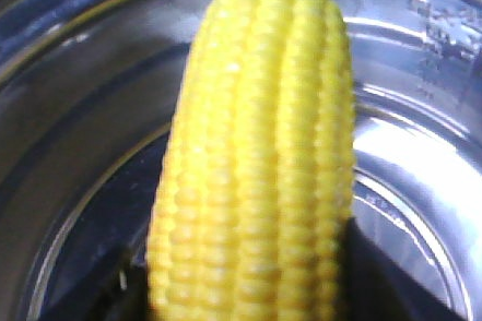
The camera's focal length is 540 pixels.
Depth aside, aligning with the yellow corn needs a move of 0.1 inches to the right and 1.1 inches up.
